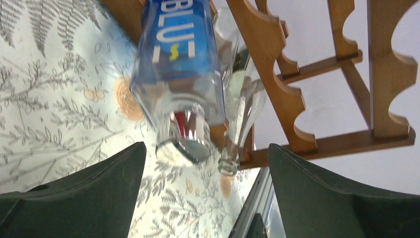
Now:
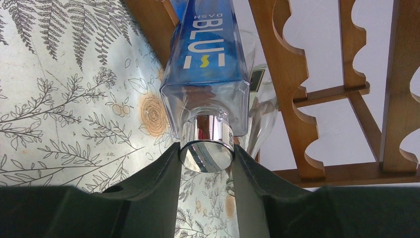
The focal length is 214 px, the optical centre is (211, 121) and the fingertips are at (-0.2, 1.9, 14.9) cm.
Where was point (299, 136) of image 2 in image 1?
[285, 109]
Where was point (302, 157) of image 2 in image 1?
[292, 131]
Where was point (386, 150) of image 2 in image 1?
[375, 116]
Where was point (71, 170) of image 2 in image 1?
[41, 154]
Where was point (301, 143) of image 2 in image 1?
[289, 116]
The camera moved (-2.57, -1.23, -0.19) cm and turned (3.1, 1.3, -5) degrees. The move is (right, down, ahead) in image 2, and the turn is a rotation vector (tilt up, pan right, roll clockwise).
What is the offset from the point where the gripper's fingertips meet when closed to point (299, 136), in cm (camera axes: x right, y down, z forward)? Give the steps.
Same point in image 1: (285, 109)
Lens distortion: small
Corrected for the turn = (285, 109) rotated by (-3.1, -1.3, 5) degrees = (280, 127)
Parallax in x = 280 - 299 = -19 px
Pixels from centre = 280 - 211 = 69 px
Depth = (focal length * move right - pixels from centre * move ahead) / parallax = (214 * (-2.57) - 69 * (-0.19)) / (-19) = (-549.98 - (-13.11)) / (-19) = -536.87 / (-19) = 28.3 cm
Right of the camera: about 11.8 cm
Down from the camera: about 2.0 cm
From the fingertips = (right, down, depth) - fingertips = (11.8, 2.0, 28.3) - (-0.2, 1.9, 14.9) = (12.0, 0.1, 13.4) cm
Between the fingers? no
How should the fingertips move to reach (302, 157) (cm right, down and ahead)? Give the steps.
Same point in image 1: (292, 131)
Lens distortion: small
Corrected for the turn = (292, 131) rotated by (-3.1, -1.3, 5) degrees = (285, 149)
Parallax in x = 285 - 302 = -17 px
Pixels from centre = 285 - 211 = 74 px
Depth = (focal length * move right - pixels from centre * move ahead) / parallax = (214 * (-2.57) - 74 * (-0.19)) / (-17) = (-549.98 - (-14.06)) / (-17) = -535.92 / (-17) = 31.5 cm
Right of the camera: about 13.6 cm
Down from the camera: about 5.4 cm
From the fingertips = (right, down, depth) - fingertips = (13.6, 5.4, 31.5) - (-0.2, 1.9, 14.9) = (13.8, 3.5, 16.6) cm
Between the fingers? no
